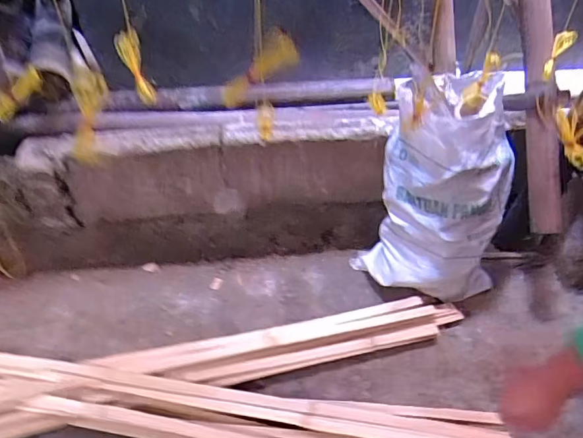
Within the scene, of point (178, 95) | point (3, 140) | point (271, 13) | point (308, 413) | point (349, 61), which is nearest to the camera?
point (308, 413)

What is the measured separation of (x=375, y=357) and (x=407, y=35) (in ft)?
3.260

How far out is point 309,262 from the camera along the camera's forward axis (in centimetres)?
117.8

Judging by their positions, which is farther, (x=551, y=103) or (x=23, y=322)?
(x=23, y=322)

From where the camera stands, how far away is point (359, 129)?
40.52 inches

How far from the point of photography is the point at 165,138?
38.79 inches

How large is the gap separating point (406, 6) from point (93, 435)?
129.6 cm

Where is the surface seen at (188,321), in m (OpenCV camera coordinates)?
(-0.231, 0.231, 1.041)

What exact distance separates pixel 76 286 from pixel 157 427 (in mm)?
456

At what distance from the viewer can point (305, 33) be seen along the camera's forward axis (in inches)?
54.46

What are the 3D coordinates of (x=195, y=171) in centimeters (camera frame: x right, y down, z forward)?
(-21.1, -10.4, 101.6)

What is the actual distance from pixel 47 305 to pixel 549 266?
121.9 cm

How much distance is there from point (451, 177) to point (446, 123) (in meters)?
0.099

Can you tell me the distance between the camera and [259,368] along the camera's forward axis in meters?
0.912

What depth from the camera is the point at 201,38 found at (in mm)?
1299

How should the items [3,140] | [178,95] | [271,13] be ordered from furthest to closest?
1. [271,13]
2. [178,95]
3. [3,140]

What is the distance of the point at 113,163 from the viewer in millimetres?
969

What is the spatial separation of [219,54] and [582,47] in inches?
36.51

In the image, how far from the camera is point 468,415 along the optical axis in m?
0.873

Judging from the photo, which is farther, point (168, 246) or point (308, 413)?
point (168, 246)

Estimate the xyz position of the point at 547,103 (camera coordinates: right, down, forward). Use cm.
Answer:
(50.1, -22.6, 90.5)

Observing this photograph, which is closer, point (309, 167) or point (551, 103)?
point (551, 103)

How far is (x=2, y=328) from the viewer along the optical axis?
3.357 feet
